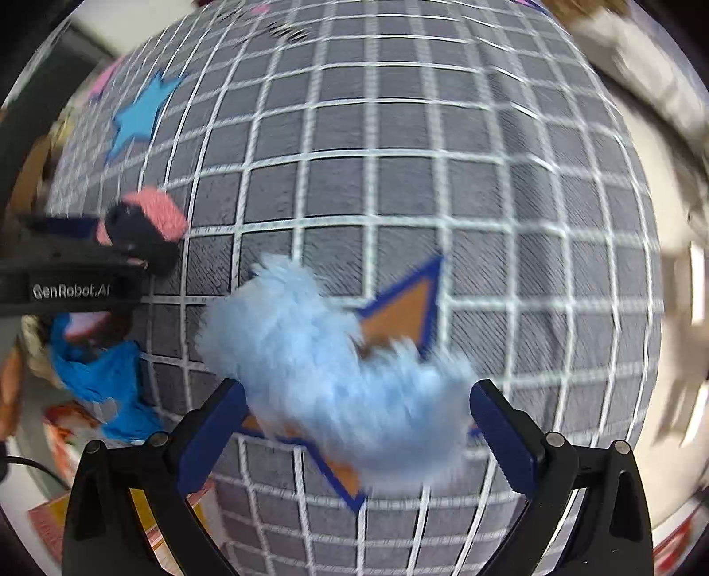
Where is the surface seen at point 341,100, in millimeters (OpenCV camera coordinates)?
(-10, -138, 149)

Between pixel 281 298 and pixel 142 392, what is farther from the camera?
pixel 142 392

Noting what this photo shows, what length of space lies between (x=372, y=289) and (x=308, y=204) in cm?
6.3

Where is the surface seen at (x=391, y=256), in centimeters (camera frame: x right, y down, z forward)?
(1.9, -2.5, 14.6)

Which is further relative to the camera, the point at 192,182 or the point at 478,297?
the point at 192,182

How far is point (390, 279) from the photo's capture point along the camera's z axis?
0.480ft

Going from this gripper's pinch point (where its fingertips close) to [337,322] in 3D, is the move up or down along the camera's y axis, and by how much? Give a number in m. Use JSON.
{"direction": "up", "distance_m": 0.026}

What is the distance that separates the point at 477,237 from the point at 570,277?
2.63 inches

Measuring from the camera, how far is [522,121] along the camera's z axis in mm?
131

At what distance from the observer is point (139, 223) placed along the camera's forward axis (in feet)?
0.43

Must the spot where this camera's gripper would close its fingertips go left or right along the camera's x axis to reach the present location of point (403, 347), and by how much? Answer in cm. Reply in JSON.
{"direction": "right", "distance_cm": 2.4}

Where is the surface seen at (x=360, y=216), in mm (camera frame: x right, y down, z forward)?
(2, -48, 148)

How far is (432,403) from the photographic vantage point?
0.421 feet

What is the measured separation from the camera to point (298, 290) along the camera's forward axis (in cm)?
14.4

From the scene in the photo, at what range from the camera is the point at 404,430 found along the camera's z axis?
126 mm

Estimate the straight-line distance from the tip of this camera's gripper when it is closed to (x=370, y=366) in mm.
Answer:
11

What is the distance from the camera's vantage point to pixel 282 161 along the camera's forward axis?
154mm

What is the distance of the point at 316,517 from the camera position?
0.498 feet

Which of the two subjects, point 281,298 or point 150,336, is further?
point 150,336

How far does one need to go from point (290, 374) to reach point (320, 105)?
0.565 ft

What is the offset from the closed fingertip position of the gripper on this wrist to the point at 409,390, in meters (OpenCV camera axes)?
(0.025, 0.007, 0.001)

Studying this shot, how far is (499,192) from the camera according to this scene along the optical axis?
13.6 centimetres

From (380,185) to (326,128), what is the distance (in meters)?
0.06

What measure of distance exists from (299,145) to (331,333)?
12.0cm

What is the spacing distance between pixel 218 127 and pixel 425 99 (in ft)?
0.51
